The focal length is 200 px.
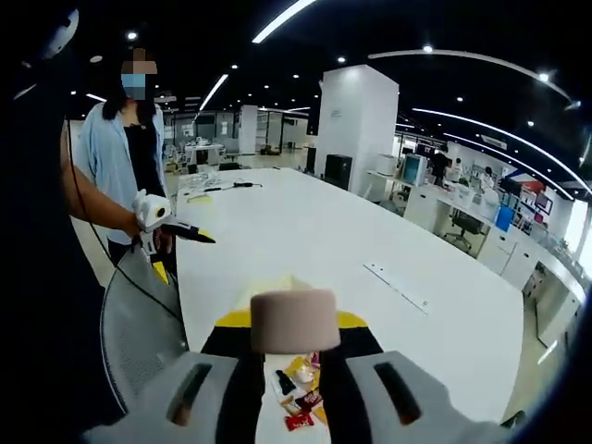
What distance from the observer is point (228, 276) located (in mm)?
537

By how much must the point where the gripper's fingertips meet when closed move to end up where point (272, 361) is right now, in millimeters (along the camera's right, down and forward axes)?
(-53, 217, 191)

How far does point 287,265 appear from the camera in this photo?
0.61 metres

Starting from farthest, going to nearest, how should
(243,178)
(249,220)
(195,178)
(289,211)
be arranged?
(243,178) > (195,178) > (289,211) > (249,220)

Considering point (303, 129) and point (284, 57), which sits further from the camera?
point (303, 129)

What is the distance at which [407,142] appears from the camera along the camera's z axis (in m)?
5.38

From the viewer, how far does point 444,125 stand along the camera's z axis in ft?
14.24

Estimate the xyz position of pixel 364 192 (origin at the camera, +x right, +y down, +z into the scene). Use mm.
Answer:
(1257, -559, 3247)

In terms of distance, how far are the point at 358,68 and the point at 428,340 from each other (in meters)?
3.52

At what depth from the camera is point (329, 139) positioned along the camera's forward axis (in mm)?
3253

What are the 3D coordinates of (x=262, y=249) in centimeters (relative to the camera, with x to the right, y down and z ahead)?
(-10.9, 8.7, 67.7)

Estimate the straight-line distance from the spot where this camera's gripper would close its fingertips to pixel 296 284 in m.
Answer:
0.39

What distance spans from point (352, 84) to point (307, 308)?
11.594 ft

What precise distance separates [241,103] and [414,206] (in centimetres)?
589.8

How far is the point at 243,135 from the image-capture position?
5648 millimetres

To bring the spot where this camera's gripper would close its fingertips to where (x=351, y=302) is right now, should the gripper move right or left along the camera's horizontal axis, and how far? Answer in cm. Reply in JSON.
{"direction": "right", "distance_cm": 14.5}

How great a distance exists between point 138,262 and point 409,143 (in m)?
7.15

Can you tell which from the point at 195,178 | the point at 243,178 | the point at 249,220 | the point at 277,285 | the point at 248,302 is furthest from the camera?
the point at 243,178

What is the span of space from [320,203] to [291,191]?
0.863ft

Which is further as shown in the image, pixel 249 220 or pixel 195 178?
pixel 195 178

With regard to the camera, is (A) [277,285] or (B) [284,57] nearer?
(A) [277,285]

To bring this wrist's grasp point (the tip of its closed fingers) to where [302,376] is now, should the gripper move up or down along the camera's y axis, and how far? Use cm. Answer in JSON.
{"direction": "down", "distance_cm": 22.1}

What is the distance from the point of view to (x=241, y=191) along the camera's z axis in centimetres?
125.7

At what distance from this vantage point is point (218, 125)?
18.625 ft

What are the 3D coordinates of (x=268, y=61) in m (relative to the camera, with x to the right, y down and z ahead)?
(-0.488, -3.233, 2.847)

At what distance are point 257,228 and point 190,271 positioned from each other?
356mm

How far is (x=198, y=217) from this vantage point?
0.85m
